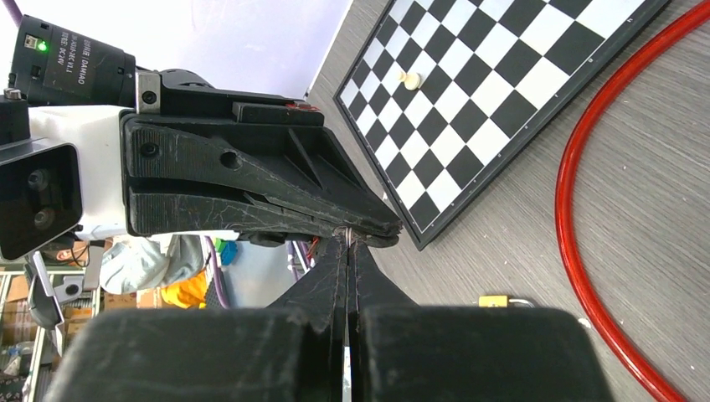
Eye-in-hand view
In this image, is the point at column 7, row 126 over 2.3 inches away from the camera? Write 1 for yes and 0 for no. 1
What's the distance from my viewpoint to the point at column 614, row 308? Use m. Its depth is about 0.284 metres.
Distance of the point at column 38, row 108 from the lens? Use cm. It's roughly 15.2 centimetres from the lens.
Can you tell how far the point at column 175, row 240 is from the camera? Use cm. About 159.4 centimetres.
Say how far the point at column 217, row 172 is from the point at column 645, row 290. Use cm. 31.1 centimetres
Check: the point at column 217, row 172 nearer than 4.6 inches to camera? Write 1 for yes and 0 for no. 0
